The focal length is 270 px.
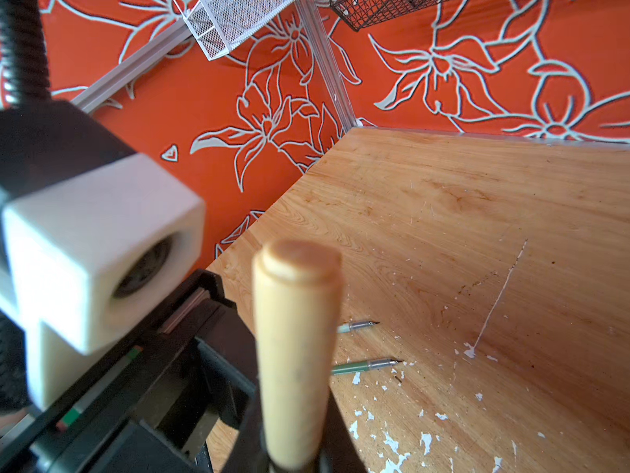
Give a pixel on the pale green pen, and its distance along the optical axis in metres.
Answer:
(356, 326), 0.407 metres

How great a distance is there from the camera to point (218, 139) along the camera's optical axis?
652mm

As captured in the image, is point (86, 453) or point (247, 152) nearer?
point (86, 453)

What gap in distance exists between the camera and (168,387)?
3.86 inches

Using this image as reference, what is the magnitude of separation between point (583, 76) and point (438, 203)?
250 millimetres

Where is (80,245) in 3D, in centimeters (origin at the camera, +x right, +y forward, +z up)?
(-4.0, 4.2, -0.1)

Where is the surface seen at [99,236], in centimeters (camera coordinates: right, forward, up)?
(-3.9, 4.4, 0.0)

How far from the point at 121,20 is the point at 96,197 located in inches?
26.29

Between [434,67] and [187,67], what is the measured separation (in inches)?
20.97

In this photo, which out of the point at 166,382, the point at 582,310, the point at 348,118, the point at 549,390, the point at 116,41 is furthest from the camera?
the point at 348,118

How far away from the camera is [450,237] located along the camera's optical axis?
44.2 centimetres

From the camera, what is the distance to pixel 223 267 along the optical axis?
665mm

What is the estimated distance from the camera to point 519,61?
458 millimetres

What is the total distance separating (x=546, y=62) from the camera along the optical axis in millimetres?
436

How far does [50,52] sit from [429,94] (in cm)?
75.5

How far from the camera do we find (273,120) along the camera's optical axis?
0.721m

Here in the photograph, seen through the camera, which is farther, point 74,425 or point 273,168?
point 273,168

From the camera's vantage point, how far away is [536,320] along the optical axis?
0.328 metres
